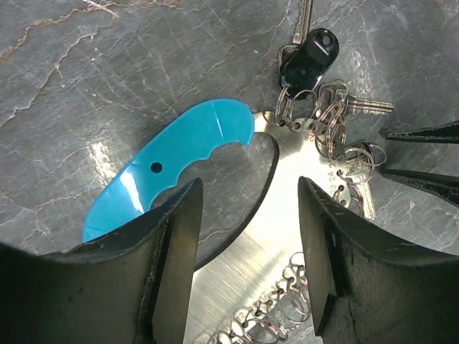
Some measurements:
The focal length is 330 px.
Judging from the image, the fob at 304,70 is about 0.05 m long.
A gripper closing on the fob at 304,70 needs an opening of about 0.02 m.
The grey key at 302,26 is at a depth of 0.19 m.
